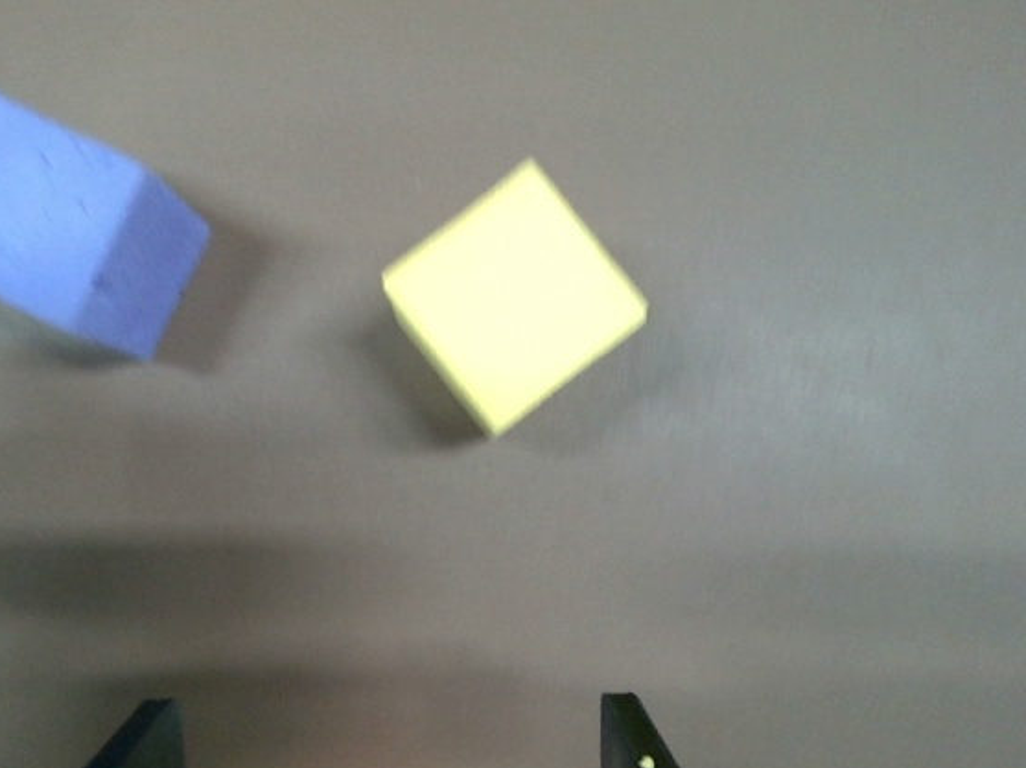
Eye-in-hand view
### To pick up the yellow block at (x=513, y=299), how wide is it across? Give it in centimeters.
6.2cm.

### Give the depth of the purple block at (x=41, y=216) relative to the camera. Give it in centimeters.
22.5cm.

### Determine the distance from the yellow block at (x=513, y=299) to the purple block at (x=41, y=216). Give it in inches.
6.0in.

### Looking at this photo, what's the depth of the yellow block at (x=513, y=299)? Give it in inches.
8.6in.

